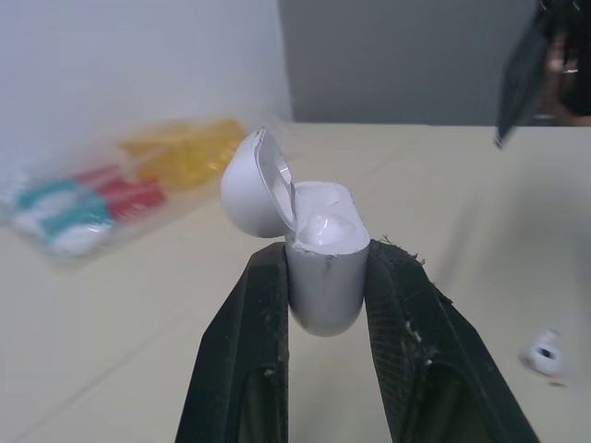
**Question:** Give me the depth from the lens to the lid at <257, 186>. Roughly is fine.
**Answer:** 0.08 m

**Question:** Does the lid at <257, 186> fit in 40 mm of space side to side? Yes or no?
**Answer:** yes

